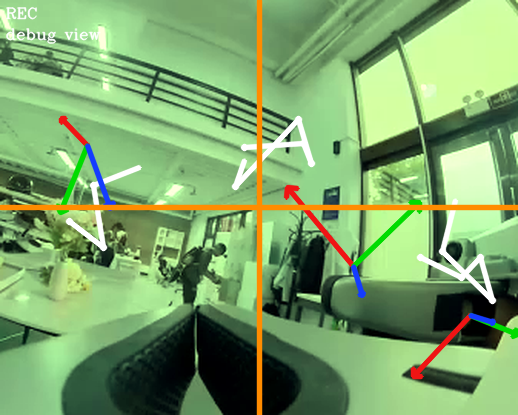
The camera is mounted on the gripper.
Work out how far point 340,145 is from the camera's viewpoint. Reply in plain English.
Point 340,145 appears at a camera distance of 315 cm.
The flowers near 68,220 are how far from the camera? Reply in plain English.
The flowers near 68,220 lie at roughly 48 cm from the camera.
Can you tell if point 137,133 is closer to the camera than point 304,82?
yes
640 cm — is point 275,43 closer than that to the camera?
yes
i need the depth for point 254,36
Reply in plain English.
Along the camera's viewing axis, point 254,36 is 367 cm out.
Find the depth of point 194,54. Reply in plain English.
The photo places point 194,54 at a depth of 338 cm.
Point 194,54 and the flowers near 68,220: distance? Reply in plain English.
The segment joining point 194,54 and the flowers near 68,220 has a length of 398 cm.
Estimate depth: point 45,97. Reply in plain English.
Along the camera's viewing axis, point 45,97 is 186 cm out.
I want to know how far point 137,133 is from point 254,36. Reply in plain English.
distance from point 137,133 to point 254,36 is roughly 293 cm
